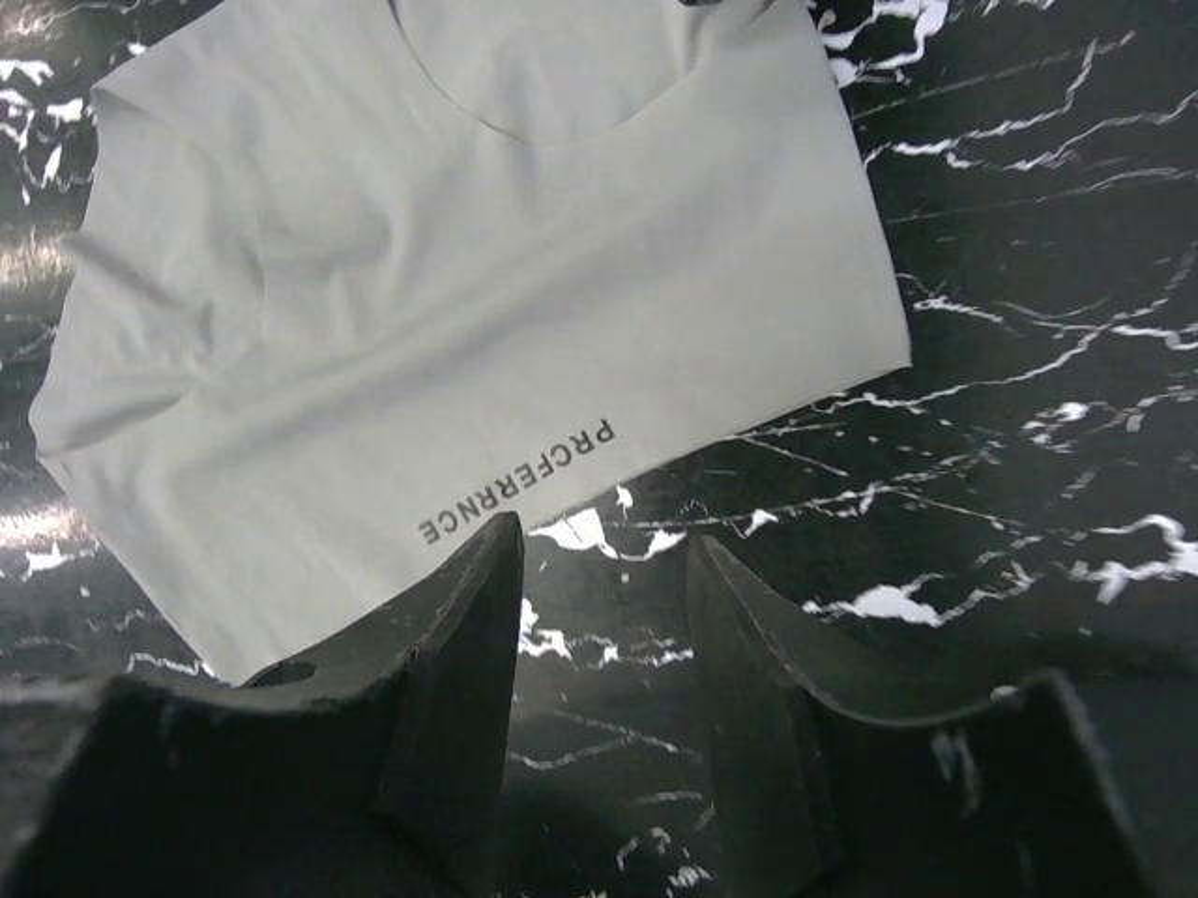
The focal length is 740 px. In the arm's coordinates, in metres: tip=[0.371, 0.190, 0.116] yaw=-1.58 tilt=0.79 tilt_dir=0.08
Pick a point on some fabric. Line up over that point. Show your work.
Fabric: pixel (409, 289)
Going straight down, the gripper lands at: (631, 487)
Offset right in the image ≈ -0.077 m
Offset up in the image ≈ 0.070 m
Image right, in the arm's axes = (cos(yaw), sin(yaw)) = (cos(-1.58), sin(-1.58)) = (-0.009, -1.000)
Image up, in the arm's axes = (-sin(yaw), cos(yaw)) = (1.000, -0.009)
Move = offset right · image right + offset up · image up = -0.077 · (-0.009, -1.000) + 0.070 · (1.000, -0.009) = (0.071, 0.076) m
New position = tip + move = (0.371, 0.190) + (0.071, 0.076) = (0.442, 0.266) m
Length of the move = √(0.071² + 0.076²) = 0.104 m
Lined up already (within 0.02 m)? 0.104 ≥ 0.02, so no
